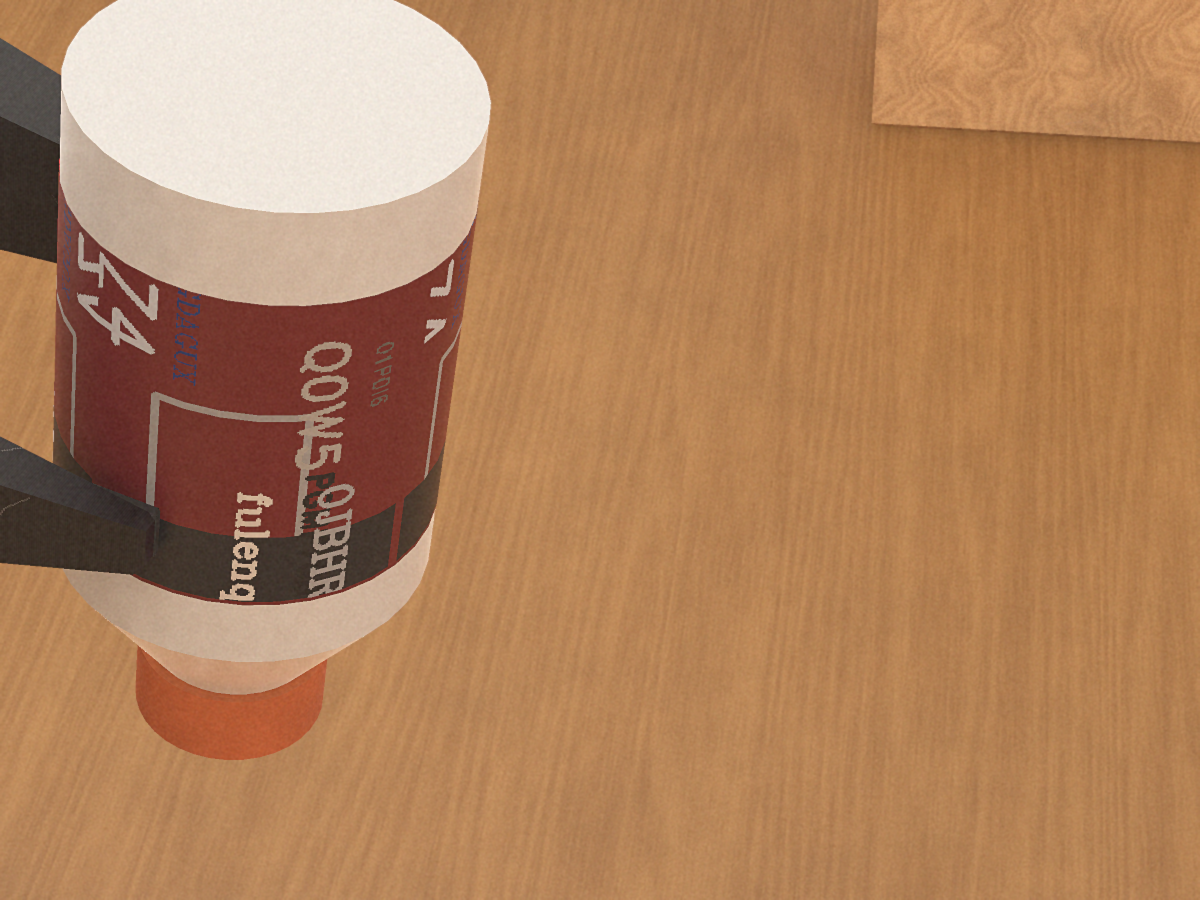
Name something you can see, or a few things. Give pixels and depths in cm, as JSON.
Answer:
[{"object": "bottle", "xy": [261, 332], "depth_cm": 37.3}]

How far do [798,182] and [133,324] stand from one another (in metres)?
1.53

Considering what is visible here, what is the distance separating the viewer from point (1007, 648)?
5.023ft

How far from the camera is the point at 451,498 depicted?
163.6 centimetres

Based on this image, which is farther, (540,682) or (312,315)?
(540,682)

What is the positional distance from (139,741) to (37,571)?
155 mm

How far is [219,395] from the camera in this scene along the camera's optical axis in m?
0.38

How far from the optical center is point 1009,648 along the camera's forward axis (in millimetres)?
1531

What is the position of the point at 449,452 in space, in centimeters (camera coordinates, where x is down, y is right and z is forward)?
(0.1, -8.8, 166.9)

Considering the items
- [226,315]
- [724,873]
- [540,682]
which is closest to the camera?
[226,315]

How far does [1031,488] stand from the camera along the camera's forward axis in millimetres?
1637

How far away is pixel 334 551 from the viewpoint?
0.40m

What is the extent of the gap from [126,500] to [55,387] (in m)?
0.02

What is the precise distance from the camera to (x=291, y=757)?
4.831 ft

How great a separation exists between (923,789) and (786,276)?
0.46 metres

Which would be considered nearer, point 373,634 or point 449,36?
point 449,36

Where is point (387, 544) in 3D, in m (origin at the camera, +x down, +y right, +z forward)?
(0.014, -0.031, 0.411)

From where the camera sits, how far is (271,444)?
1.267 feet
